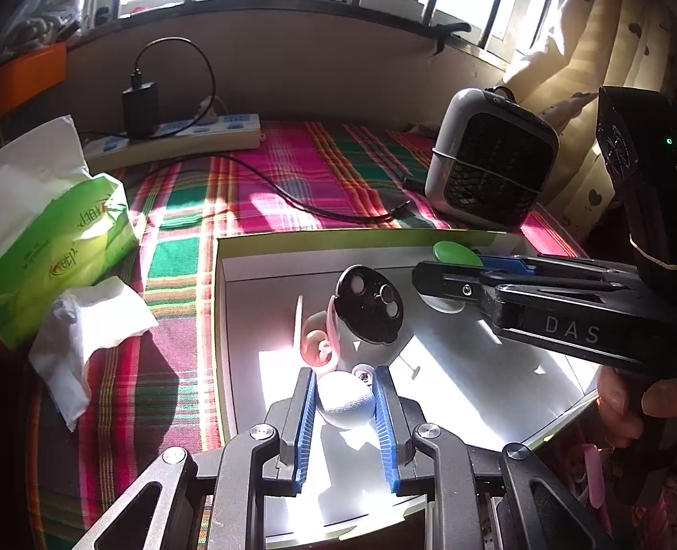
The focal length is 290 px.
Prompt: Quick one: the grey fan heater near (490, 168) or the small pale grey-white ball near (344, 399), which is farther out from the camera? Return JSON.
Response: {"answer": "grey fan heater"}

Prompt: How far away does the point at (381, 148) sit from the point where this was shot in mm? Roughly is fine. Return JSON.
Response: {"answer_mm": 387}

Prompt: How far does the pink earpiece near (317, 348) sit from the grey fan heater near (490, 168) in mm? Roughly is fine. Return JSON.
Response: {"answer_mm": 218}

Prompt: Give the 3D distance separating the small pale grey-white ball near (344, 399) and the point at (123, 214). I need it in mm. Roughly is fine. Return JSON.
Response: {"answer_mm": 180}

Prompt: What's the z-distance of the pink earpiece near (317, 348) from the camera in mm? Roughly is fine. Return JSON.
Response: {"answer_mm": 136}

